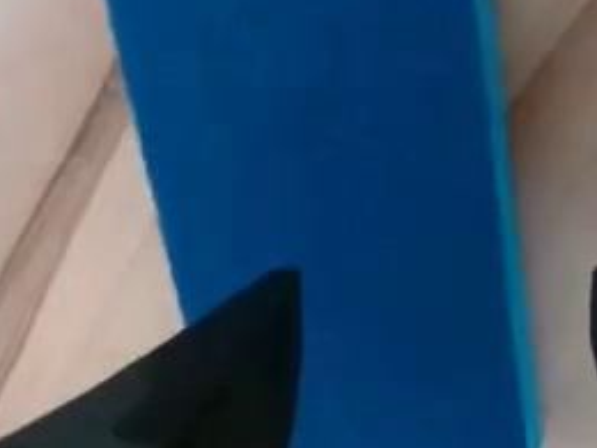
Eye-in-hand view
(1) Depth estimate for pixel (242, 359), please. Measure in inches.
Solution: 3.1 inches
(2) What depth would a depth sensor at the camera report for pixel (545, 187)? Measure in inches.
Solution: 4.8 inches
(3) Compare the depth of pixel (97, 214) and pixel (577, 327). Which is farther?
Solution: Pixel (97, 214)
